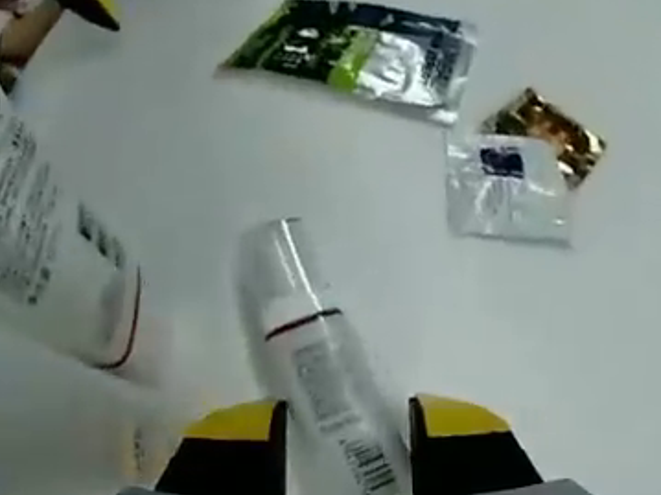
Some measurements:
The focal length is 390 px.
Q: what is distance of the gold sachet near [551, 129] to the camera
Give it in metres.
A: ~0.197 m
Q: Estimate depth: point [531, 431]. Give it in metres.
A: ~0.124 m
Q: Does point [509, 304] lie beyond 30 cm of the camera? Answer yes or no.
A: no
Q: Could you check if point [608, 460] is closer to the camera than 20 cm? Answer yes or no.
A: yes
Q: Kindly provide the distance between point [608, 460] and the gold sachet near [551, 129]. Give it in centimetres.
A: ~18.1 cm
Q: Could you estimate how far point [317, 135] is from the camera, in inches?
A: ~7.9 in
